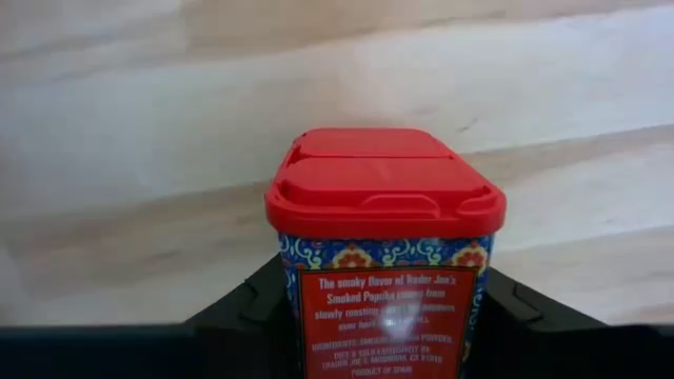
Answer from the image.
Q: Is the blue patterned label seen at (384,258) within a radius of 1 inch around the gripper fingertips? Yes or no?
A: No
